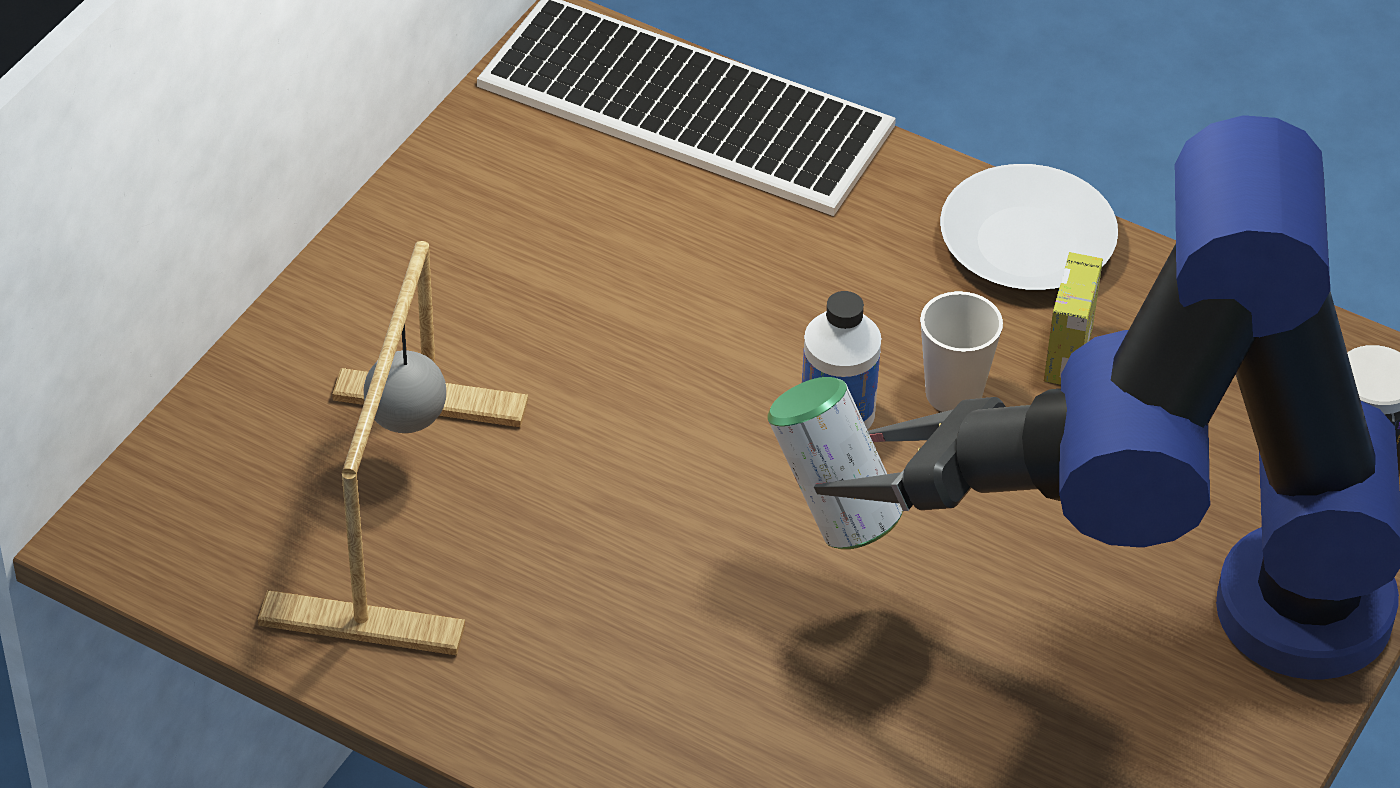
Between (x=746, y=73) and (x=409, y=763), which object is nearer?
(x=409, y=763)

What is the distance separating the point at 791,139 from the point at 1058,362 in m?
0.352

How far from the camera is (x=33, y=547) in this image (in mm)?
2843

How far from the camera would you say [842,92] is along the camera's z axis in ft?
14.114

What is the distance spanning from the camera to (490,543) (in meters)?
2.855

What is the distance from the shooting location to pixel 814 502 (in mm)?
2724

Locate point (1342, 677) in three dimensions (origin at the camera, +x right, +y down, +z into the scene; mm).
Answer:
(505, 223, 2779)

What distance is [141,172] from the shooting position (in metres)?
2.773

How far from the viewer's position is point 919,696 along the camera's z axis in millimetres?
2759

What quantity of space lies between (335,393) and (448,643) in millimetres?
285

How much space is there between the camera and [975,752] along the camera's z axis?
2.723 metres

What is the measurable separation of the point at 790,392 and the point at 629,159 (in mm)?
491

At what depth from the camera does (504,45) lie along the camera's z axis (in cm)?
323.5

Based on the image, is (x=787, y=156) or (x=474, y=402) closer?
(x=474, y=402)

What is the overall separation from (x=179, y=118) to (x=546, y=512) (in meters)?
0.433

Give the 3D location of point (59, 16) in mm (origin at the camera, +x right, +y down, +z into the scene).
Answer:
(-654, -386, 3615)

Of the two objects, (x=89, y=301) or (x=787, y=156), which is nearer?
(x=89, y=301)
